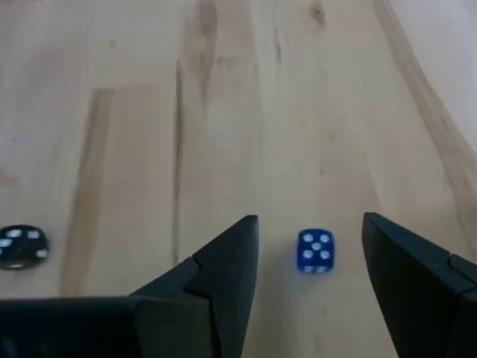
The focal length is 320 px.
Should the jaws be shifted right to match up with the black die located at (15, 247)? no
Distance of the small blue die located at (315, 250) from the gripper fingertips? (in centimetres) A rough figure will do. The distance from the fingertips to the small blue die located at (315, 250) is 1 cm.
